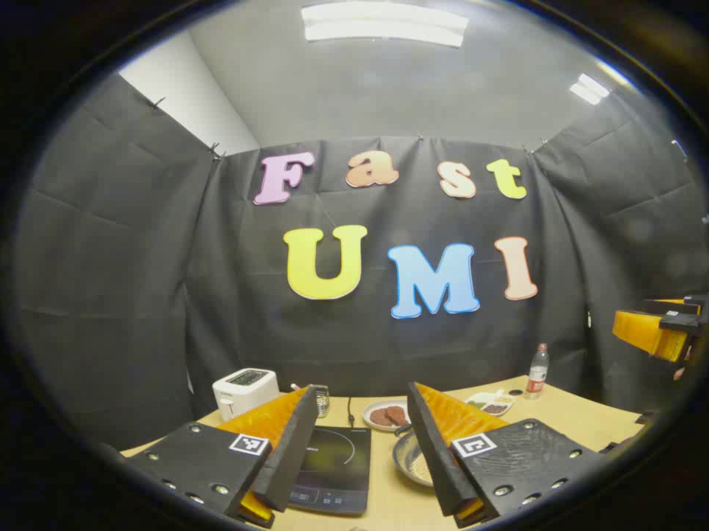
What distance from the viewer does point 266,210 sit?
106.0 cm

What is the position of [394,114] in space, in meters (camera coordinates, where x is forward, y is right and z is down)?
(2.082, 0.422, -1.902)

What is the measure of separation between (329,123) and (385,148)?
167.7 cm

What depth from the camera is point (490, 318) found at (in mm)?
862

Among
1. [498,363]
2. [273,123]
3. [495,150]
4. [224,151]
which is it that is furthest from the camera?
[273,123]

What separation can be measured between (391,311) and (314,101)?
2.52 meters

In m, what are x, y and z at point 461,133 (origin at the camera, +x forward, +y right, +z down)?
(2.157, 1.238, -1.775)

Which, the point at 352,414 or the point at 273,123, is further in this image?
the point at 273,123

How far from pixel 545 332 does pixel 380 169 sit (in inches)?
47.40

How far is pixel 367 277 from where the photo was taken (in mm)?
945

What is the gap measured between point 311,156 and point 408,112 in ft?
5.66

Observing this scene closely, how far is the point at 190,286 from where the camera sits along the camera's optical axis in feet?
3.18

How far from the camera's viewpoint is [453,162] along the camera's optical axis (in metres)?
1.06

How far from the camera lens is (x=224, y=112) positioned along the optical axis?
1707 mm

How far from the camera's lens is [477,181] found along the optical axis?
1.02 metres

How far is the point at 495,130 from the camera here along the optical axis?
6.353ft

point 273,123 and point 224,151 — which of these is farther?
point 273,123
